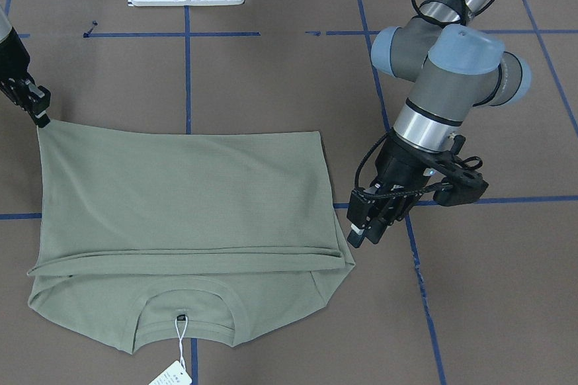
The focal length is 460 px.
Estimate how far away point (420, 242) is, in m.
0.826
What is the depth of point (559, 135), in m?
0.929
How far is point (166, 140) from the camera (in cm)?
87.7
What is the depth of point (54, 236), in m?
0.780
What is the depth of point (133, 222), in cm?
80.0
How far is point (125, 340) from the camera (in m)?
0.733
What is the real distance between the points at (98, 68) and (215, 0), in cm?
30.5
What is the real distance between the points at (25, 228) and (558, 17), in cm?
125.0
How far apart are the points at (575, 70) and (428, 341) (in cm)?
71.2
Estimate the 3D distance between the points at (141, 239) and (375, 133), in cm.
50.3
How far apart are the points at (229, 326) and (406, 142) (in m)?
0.406
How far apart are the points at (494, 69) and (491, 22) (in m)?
0.632
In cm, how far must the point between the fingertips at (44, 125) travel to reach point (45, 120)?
2.2
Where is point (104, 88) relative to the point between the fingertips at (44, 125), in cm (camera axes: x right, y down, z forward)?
7.8, -8.1, 11.5
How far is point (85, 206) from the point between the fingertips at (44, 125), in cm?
16.3
